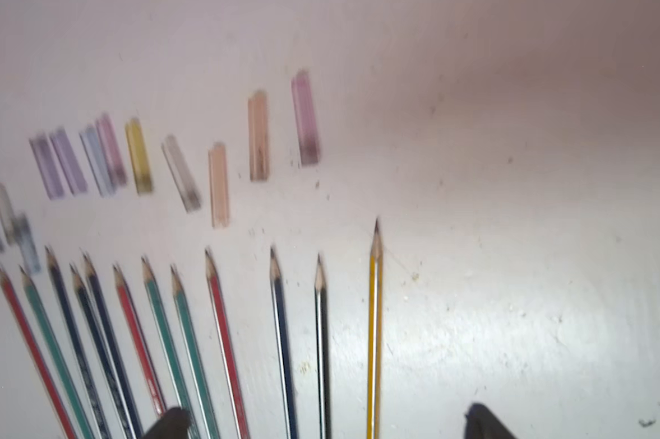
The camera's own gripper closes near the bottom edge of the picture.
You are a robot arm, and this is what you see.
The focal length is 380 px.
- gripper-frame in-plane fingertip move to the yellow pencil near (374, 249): Right: 0.025 m and down: 0.028 m
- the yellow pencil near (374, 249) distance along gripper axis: 0.126 m
